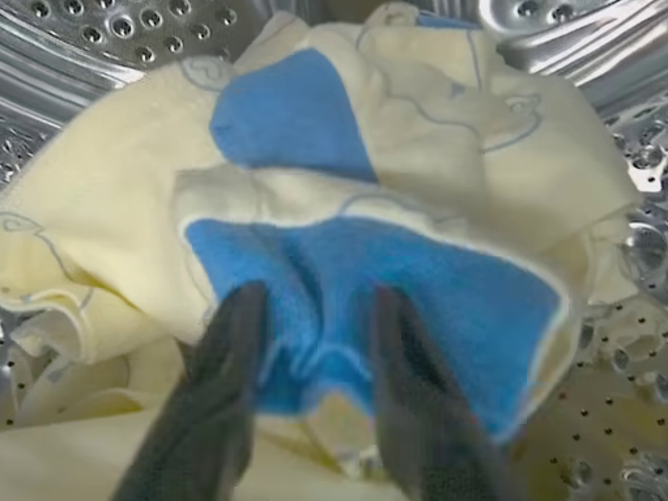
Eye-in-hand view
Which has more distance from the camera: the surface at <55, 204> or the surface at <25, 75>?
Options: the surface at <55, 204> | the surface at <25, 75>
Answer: the surface at <25, 75>
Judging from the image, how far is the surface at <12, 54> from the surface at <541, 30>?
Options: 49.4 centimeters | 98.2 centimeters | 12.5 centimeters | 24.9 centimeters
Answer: 24.9 centimeters
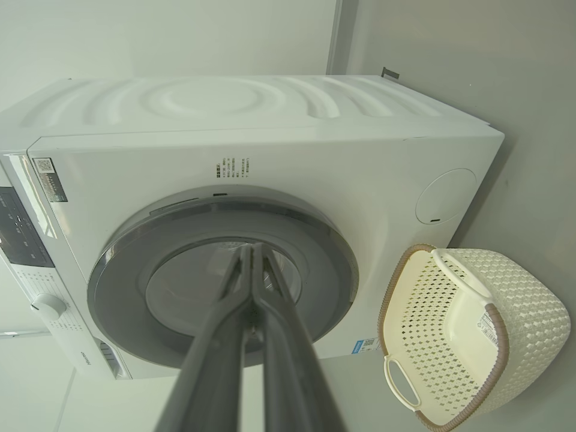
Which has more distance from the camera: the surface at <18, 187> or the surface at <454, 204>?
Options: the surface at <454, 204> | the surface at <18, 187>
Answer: the surface at <454, 204>
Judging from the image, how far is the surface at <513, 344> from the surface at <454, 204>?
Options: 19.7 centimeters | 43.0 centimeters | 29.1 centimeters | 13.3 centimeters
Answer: 19.7 centimeters
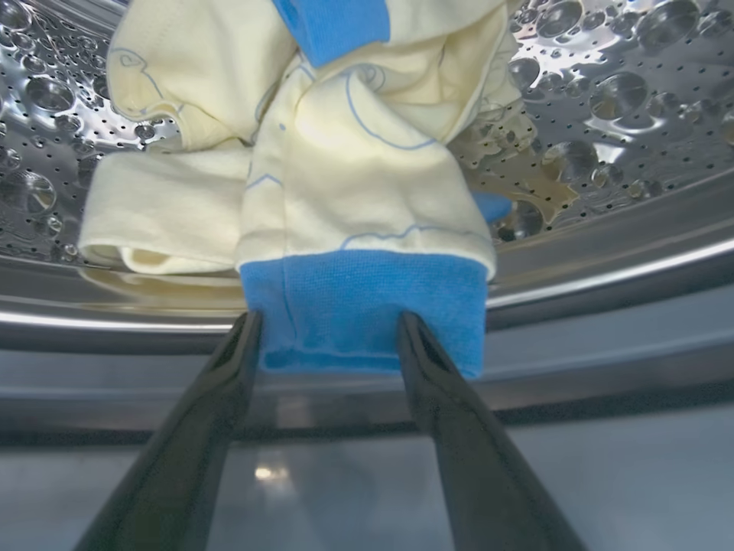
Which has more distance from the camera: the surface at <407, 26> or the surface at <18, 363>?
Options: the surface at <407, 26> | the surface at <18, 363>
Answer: the surface at <407, 26>
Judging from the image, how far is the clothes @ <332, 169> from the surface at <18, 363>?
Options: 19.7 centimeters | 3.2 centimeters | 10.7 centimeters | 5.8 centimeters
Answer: 10.7 centimeters
